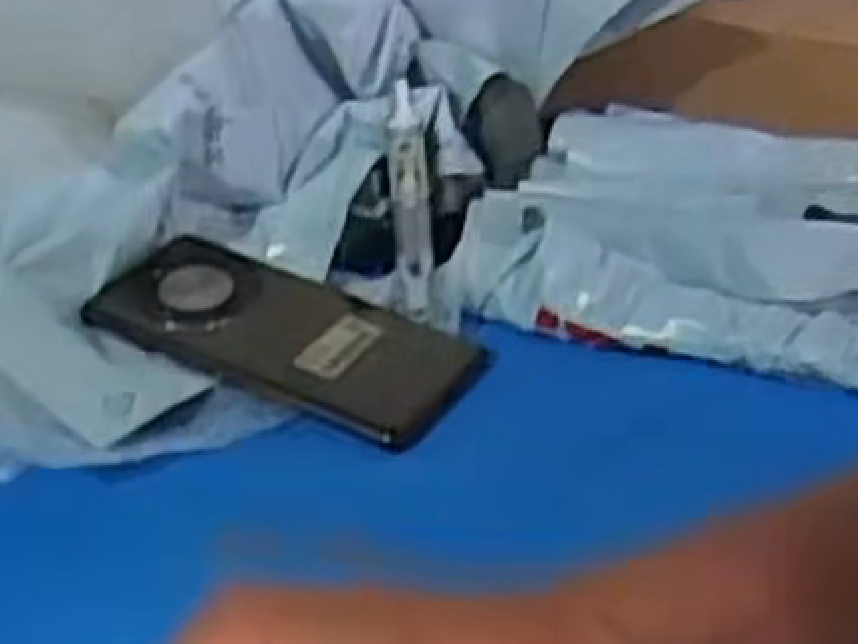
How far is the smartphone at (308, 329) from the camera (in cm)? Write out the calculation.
Edges: (115, 277), (449, 410)
Physical span across the view ≈ 15.6 cm
Apparent span = √((449 − 115)² + (410 − 277)²) = 360 px
Focal length ≈ 1510 px
Distance = focal length × physical span / apparent span = 1510 × 15.6 / 360 = 65.4 cm
